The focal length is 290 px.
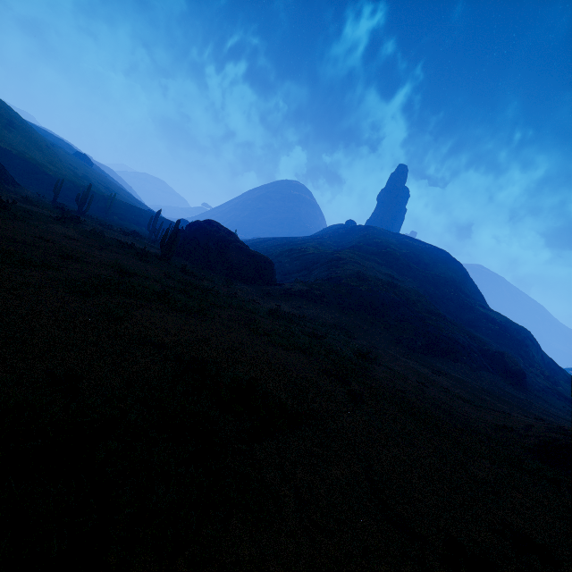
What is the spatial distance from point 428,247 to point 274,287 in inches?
2332

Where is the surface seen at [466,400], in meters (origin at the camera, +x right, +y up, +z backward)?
(8.02, -5.12, -12.74)

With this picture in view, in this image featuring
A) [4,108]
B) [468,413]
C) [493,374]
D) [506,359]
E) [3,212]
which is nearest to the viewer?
[468,413]

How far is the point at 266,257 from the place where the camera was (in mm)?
29188

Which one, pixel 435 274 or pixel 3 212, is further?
pixel 435 274

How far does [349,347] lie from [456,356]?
19.0 m

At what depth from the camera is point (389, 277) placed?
4697cm

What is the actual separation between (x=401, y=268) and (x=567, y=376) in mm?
36285

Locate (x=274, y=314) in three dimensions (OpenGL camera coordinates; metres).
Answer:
(-0.56, -1.42, -14.41)

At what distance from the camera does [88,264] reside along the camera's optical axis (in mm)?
9836

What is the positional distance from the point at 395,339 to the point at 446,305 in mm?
31509

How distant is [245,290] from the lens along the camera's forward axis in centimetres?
2217

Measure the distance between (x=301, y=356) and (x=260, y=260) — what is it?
2022cm

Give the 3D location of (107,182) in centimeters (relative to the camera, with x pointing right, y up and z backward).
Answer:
(-4906, 2840, -7869)

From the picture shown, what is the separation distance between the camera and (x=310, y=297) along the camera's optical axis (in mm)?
26984

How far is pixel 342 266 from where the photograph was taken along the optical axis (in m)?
41.3

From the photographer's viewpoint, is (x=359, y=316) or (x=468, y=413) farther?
(x=359, y=316)

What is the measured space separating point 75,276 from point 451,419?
38.3 feet

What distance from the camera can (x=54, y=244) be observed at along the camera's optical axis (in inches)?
421

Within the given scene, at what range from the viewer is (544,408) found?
23891mm

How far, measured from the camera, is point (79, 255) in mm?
10680

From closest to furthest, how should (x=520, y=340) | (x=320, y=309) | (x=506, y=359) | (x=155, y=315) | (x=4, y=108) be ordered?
1. (x=155, y=315)
2. (x=320, y=309)
3. (x=506, y=359)
4. (x=520, y=340)
5. (x=4, y=108)

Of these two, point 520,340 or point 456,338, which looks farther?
point 520,340
